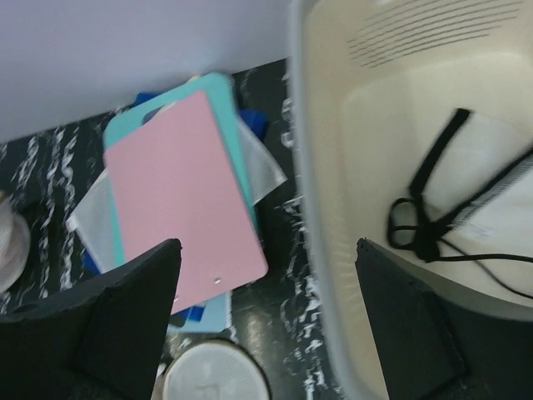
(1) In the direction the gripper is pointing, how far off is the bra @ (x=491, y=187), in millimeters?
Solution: Approximately 157 mm
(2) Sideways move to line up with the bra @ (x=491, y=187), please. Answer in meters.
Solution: Right: 0.244 m
